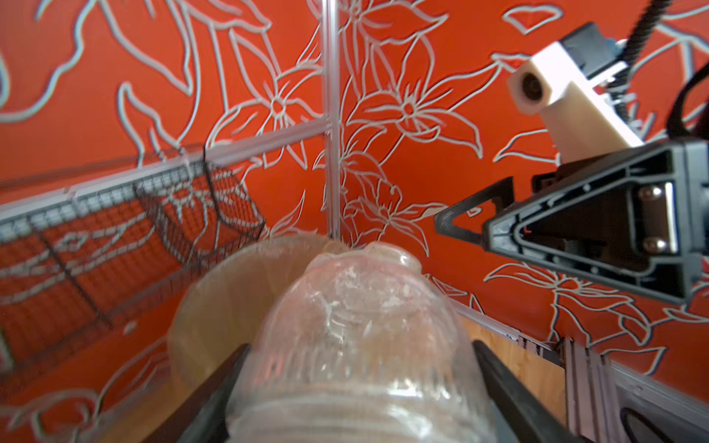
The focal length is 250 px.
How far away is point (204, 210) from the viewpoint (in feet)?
1.620

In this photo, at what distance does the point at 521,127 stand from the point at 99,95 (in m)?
0.701

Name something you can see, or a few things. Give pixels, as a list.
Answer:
- clear jar [360,318]

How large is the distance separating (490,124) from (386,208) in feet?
1.163

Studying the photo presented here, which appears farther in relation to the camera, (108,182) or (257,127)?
(257,127)

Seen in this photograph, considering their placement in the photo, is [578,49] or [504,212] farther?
[578,49]

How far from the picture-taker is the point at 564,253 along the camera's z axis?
13.6 cm

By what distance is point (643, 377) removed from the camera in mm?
554

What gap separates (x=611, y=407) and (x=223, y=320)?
0.769 m

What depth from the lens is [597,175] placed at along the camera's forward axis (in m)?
0.124

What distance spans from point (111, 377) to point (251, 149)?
47.7cm

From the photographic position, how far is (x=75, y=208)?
0.336 meters

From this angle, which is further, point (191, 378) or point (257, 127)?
point (257, 127)

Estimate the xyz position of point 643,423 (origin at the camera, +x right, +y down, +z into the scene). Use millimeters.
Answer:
(554, 382, 482)

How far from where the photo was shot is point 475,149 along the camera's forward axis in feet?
1.856

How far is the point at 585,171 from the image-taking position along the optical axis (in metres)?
0.132

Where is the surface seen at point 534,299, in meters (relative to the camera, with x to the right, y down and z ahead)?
(0.448, 0.205, 0.635)

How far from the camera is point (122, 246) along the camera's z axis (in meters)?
0.392
